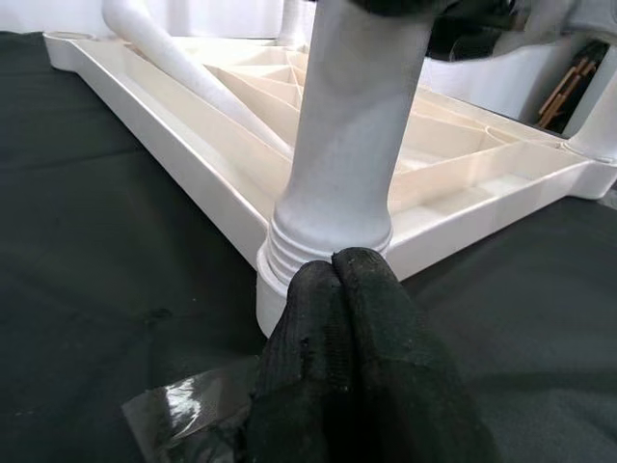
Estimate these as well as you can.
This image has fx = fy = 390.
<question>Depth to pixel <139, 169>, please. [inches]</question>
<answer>approx. 10.9 in</answer>
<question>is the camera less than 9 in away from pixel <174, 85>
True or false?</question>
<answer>false</answer>
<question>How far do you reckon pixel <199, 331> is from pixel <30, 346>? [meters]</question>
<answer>approx. 0.061 m</answer>
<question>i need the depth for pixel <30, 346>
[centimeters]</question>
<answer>approx. 14.8 cm</answer>
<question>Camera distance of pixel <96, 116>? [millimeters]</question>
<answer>approx. 343 mm</answer>
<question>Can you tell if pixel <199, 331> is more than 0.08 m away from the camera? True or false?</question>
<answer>true</answer>
